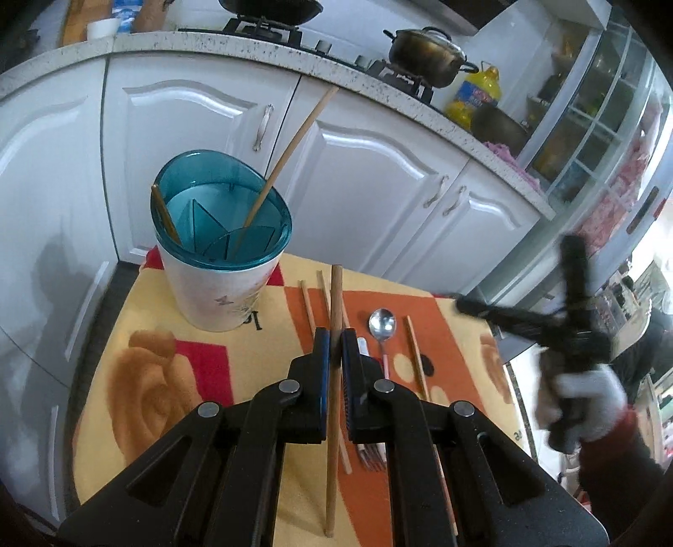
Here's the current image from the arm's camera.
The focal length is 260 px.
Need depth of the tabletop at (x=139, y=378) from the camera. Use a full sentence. Measured from the camera, the tabletop at (x=139, y=378) is 17.7 cm away.
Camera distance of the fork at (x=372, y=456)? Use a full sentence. The depth of the fork at (x=372, y=456) is 21.3 cm.
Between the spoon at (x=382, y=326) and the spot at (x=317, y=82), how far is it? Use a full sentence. A string stretched from the spot at (x=317, y=82) to the spoon at (x=382, y=326) would measure 44.8 cm.
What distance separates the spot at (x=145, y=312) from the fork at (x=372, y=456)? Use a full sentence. The real-world distance between the spot at (x=145, y=312) and the fork at (x=372, y=456) is approximately 27.8 cm.
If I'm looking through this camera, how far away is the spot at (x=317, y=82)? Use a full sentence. The depth of the spot at (x=317, y=82) is 39.4 cm.
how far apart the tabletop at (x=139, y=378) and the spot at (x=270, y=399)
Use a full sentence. The spot at (x=270, y=399) lies at a distance from the tabletop at (x=139, y=378) of about 20.1 cm.
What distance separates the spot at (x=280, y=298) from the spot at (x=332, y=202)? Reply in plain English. Straight-line distance, the spot at (x=280, y=298) to the spot at (x=332, y=202): 38.0 cm.
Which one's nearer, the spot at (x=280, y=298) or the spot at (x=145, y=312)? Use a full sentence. For the spot at (x=280, y=298) versus the spot at (x=145, y=312), closer to the camera is the spot at (x=145, y=312).
